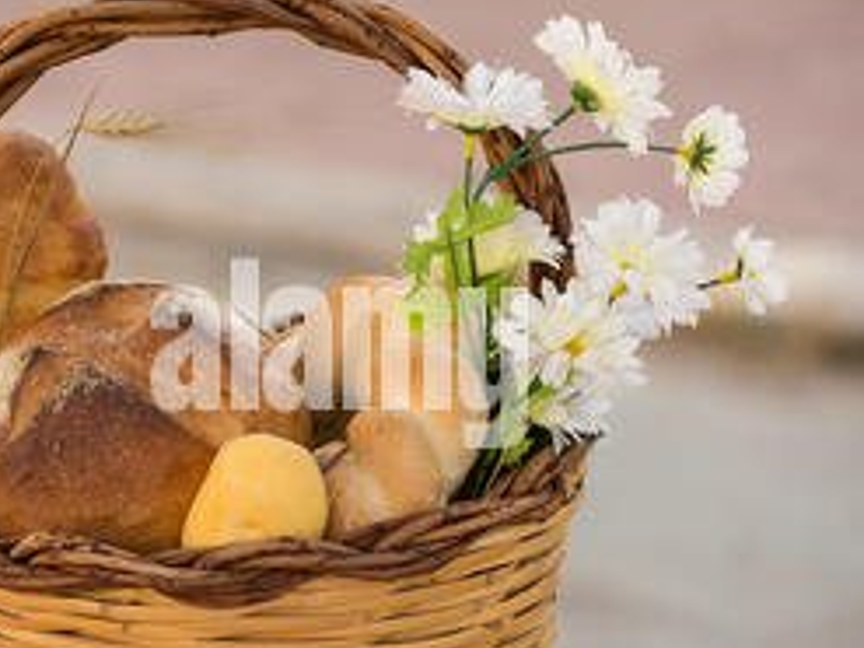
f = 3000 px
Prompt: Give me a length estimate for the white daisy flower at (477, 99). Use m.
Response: 0.06 meters

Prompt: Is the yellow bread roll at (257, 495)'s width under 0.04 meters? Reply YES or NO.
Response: NO

